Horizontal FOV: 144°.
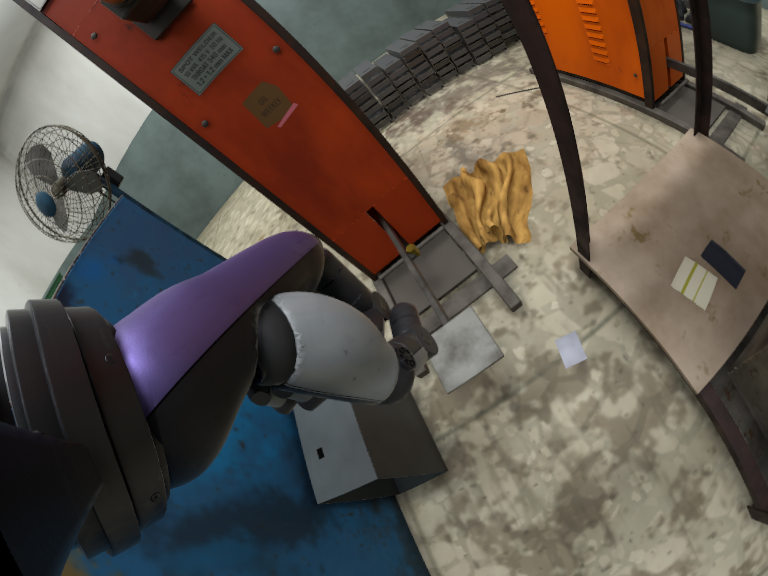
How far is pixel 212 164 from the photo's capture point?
7.633 feet

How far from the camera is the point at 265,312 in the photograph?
0.123 meters

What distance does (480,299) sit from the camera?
25.46 inches

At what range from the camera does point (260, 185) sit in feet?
1.789

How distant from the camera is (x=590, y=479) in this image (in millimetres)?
354

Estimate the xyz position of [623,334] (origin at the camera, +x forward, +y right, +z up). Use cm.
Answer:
(42.9, 43.2, -8.4)

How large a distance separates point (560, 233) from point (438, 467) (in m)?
0.546

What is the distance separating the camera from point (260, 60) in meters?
0.387

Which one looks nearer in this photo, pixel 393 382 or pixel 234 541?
pixel 393 382

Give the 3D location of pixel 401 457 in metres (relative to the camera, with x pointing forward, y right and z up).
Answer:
(0.426, 0.027, -0.264)

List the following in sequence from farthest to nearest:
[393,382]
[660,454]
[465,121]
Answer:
[465,121], [660,454], [393,382]

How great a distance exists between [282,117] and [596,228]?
621mm

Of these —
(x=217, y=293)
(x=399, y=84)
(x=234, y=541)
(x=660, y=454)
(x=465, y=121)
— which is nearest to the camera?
(x=217, y=293)

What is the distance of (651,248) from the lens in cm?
39.4

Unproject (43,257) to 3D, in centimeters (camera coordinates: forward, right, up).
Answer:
(139.7, -286.2, 25.6)

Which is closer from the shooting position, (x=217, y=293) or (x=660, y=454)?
(x=217, y=293)

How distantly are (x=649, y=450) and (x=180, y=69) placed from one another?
1001mm

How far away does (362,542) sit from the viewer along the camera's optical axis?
0.379 metres

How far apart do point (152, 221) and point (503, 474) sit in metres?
0.831

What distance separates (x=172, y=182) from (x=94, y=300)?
2.725m

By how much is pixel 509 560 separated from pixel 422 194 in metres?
0.783

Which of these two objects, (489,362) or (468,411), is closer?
(489,362)

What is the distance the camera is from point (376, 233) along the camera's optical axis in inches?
28.52
